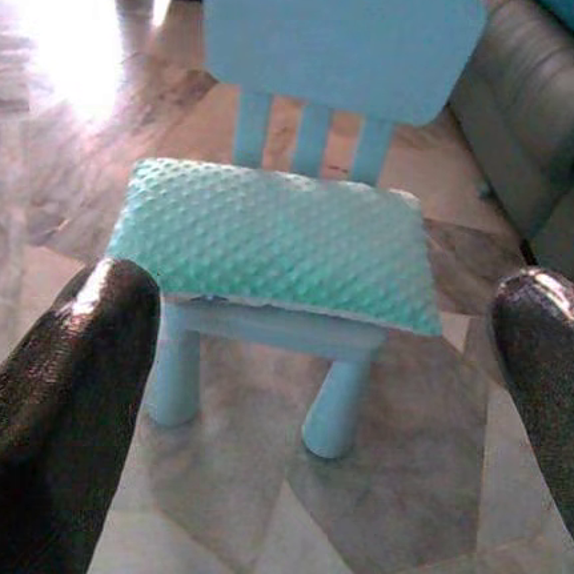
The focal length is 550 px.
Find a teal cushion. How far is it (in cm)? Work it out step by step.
Pixel: (241, 235)
Opposite edges: (119, 220), (427, 263)
Span in pixels = sqrt((427 - 119)^2 + (263 - 220)^2) = 311 px
Real span ≈ 40.5 cm
Depth = focal length * real span / span in pixels = 550 * 40.5 / 311 = 71.6 cm
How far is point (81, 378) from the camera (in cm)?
7.0
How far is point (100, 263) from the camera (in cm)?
9.5
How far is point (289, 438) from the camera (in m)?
0.912
